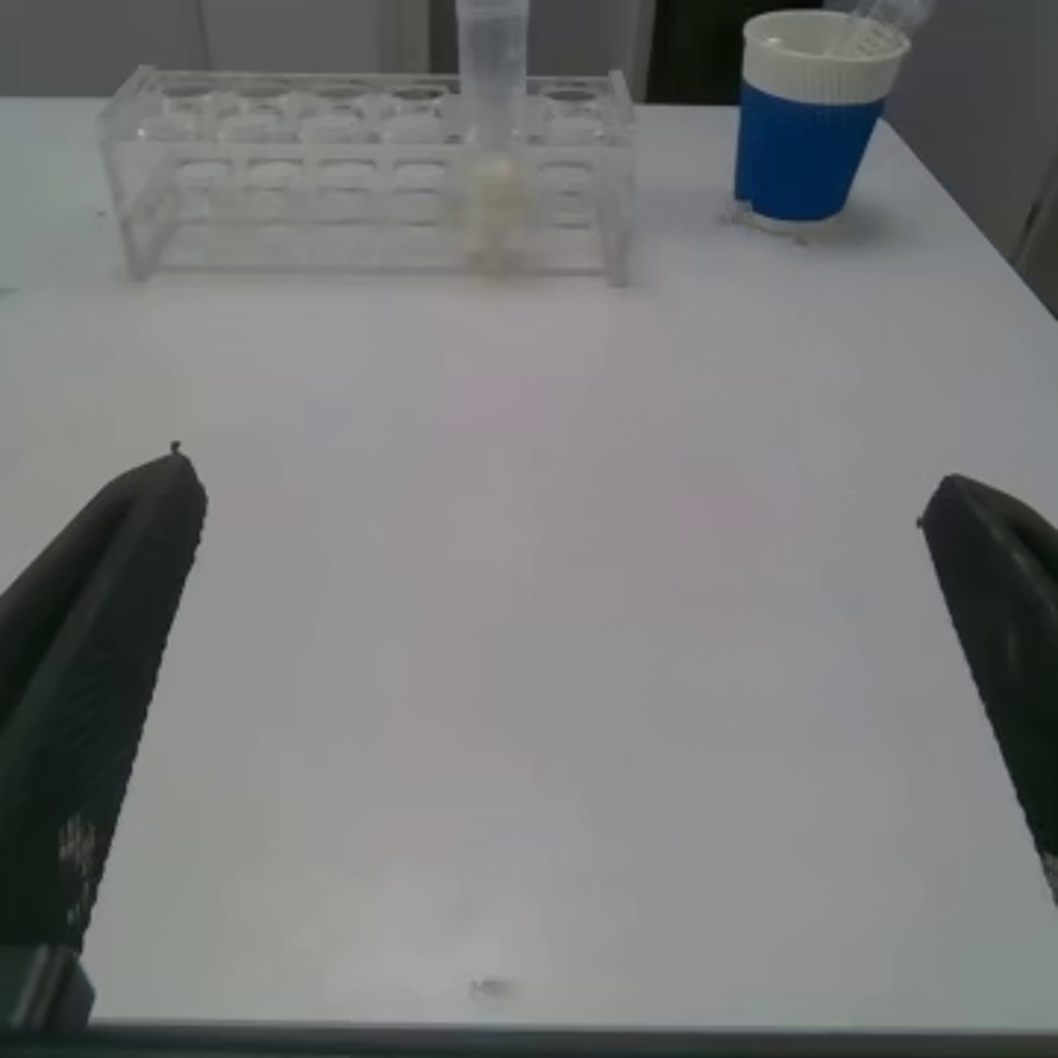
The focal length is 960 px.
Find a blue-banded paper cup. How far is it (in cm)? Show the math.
Location: (815, 92)
Endpoints: (742, 117), (874, 126)
Apparent size = sqrt((874 - 742)**2 + (126 - 117)**2) = 132 px
True size ~ 6.2 cm
Distance from the camera = focal length * true size / apparent size = 960 * 6.2 / 132 = 45.1 cm
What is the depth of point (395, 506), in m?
0.336
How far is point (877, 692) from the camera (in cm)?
27.9
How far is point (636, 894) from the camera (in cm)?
23.2
